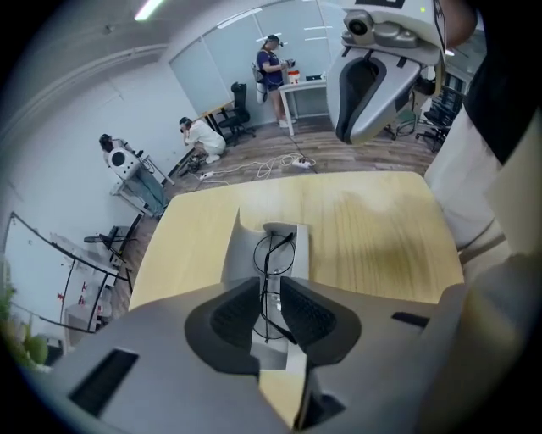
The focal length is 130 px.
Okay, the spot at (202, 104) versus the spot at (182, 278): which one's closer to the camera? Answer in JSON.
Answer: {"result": "spot at (182, 278)"}
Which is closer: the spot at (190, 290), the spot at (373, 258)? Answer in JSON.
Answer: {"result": "spot at (373, 258)"}
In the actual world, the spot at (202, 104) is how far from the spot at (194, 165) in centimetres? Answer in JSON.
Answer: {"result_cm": 188.8}
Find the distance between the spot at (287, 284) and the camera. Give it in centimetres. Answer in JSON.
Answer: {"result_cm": 8.9}
